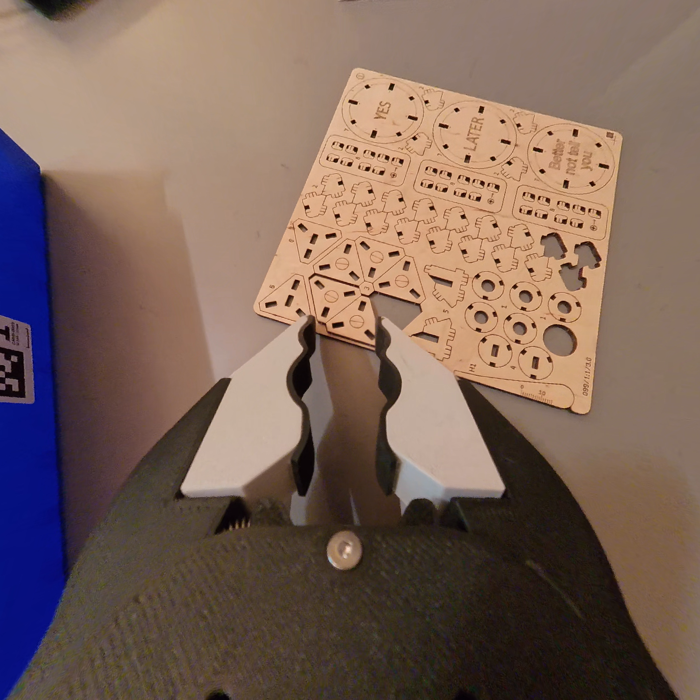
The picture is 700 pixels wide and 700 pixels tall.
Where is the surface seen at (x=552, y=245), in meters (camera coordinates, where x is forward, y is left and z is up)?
(0.173, -0.120, 0.061)

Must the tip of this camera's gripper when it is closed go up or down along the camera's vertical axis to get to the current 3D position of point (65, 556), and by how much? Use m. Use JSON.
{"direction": "down", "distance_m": 0.109}

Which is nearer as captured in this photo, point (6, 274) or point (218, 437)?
point (218, 437)

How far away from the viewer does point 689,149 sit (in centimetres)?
19.0

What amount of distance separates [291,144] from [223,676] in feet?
0.763

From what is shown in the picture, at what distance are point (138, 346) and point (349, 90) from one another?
210mm

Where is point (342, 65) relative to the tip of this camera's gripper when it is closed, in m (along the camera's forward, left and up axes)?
(0.053, 0.005, 0.185)

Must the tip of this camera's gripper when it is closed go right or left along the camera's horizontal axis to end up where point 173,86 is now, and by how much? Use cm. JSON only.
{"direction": "left", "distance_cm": 12.0}

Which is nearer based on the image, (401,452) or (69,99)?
(401,452)

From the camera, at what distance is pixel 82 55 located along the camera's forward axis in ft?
0.676

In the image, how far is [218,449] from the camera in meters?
0.072

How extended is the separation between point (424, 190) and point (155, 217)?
0.538 feet

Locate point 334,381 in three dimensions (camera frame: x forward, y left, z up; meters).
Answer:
(0.154, 0.008, -0.016)

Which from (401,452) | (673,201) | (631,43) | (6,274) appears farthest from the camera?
(631,43)

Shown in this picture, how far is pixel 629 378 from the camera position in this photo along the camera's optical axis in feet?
0.508

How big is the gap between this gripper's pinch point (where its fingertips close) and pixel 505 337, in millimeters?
84

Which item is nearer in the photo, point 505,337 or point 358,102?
point 505,337

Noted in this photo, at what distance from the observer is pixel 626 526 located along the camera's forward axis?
0.138 m

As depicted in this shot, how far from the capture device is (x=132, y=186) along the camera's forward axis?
182 millimetres

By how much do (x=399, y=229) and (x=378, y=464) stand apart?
0.430 ft

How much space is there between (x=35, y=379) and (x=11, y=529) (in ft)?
0.214

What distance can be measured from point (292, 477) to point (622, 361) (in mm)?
184

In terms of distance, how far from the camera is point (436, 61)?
0.207 m

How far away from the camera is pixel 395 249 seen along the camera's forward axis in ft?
0.559

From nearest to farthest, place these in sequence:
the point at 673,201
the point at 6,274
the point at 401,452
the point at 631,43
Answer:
the point at 401,452
the point at 6,274
the point at 673,201
the point at 631,43

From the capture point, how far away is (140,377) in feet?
0.506

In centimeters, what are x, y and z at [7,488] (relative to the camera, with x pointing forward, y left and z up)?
(11.6, 13.6, -5.5)
